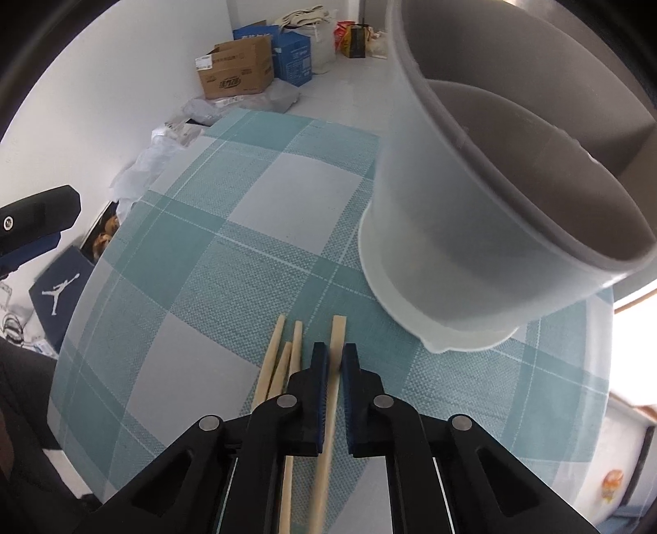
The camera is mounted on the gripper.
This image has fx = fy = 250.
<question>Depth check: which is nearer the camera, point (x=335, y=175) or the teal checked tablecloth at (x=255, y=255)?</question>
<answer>teal checked tablecloth at (x=255, y=255)</answer>
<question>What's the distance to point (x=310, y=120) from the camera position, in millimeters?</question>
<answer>193</answer>
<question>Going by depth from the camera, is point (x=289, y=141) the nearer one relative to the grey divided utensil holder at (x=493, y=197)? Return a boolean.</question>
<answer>false</answer>
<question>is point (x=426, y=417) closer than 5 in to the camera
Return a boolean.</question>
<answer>true</answer>
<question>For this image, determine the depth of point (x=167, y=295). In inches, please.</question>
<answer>5.1</answer>
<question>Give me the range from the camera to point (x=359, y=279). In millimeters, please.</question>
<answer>137</answer>
